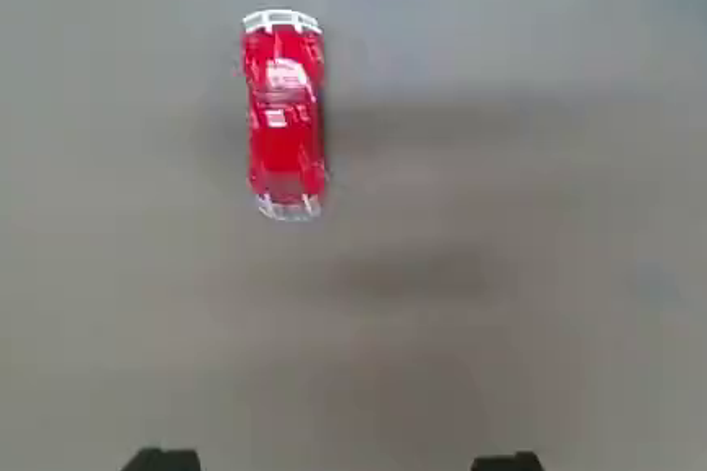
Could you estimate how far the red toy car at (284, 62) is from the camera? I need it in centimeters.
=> In camera coordinates, the red toy car at (284, 62) has a depth of 35.3cm.
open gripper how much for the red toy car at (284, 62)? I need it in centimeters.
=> A grasp on the red toy car at (284, 62) requires a jaw opening of about 4.0cm.
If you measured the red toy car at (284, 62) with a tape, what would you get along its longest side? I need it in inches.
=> Tip to tip, the red toy car at (284, 62) measures about 4.9in.
